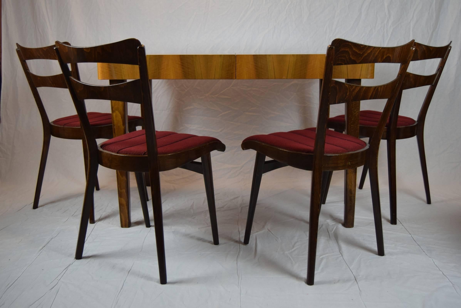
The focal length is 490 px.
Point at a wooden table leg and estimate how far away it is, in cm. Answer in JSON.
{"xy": [121, 175], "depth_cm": 218.5}
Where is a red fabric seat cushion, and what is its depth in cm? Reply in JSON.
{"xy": [309, 139], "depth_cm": 187.5}
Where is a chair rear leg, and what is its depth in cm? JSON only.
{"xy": [313, 223], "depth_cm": 172.7}
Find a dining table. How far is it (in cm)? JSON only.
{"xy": [235, 72], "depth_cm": 196.3}
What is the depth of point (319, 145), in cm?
168.6
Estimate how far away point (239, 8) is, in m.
2.876
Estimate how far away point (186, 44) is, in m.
2.917
